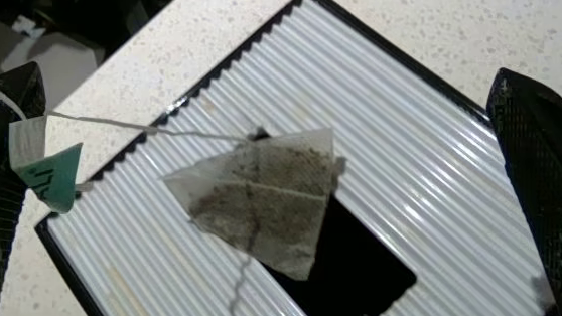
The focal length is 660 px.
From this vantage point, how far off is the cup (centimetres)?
I'd need a view that shows the cup, and this one doesn't.
